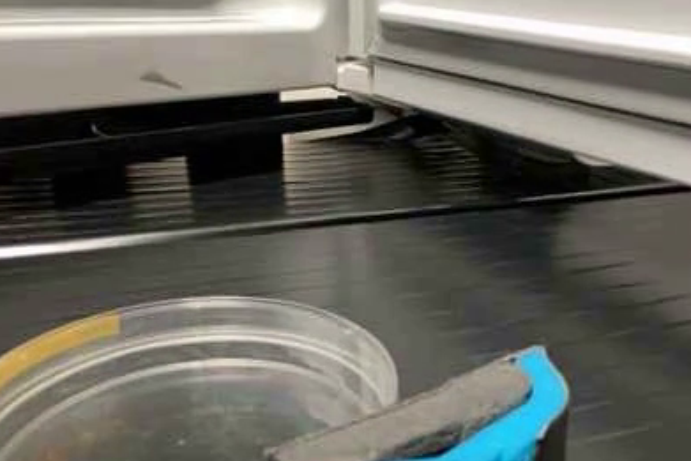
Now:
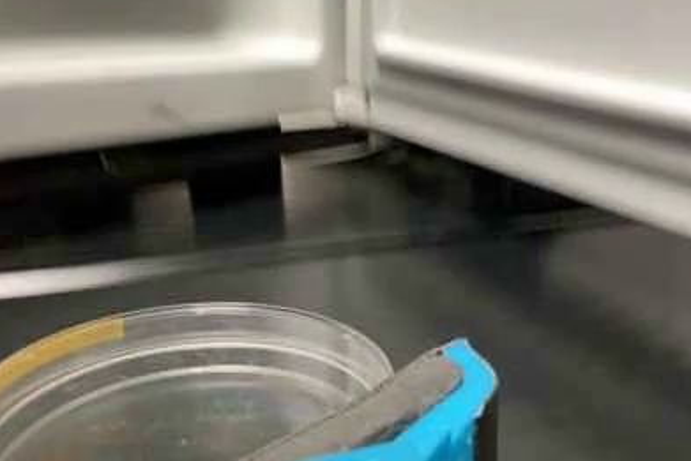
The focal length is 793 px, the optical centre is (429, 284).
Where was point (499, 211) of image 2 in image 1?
[510, 182]
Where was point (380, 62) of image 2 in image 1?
[383, 24]
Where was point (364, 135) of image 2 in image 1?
[368, 107]
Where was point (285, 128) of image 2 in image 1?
[285, 98]
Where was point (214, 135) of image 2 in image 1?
[211, 105]
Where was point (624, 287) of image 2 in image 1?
[643, 257]
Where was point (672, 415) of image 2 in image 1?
out of view
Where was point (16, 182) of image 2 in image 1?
[1, 153]
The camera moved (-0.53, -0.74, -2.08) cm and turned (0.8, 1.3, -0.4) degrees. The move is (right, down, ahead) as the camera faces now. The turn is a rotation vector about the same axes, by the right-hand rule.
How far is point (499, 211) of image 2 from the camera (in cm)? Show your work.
Match in image 1: (510, 182)
Lens distortion: small
Corrected for the turn = (510, 182) rotated by (-0.8, -1.3, 0.4) degrees = (492, 194)
Disparity in y = 194 − 211 = -17 px
Pixels from centre = 194 − 284 = -90 px
Depth = (focal length × move down − pixels from centre × move ahead) ÷ disparity = (793 × (-0.74) − (-90) × (-2.08)) ÷ (-17) = (-586.82 − 187.2) ÷ (-17) = -774.02 ÷ (-17) = 45.5 cm
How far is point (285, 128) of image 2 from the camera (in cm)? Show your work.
Match in image 1: (285, 98)
Lens distortion: small
Corrected for the turn = (285, 98) rotated by (-0.8, -1.3, 0.4) degrees = (268, 108)
Disparity in y = 108 − 128 = -20 px
Pixels from centre = 108 − 284 = -176 px
Depth = (focal length × move down − pixels from centre × move ahead) ÷ disparity = (793 × (-0.74) − (-176) × (-2.08)) ÷ (-20) = (-586.82 − 366.08) ÷ (-20) = -952.9 ÷ (-20) = 47.6 cm
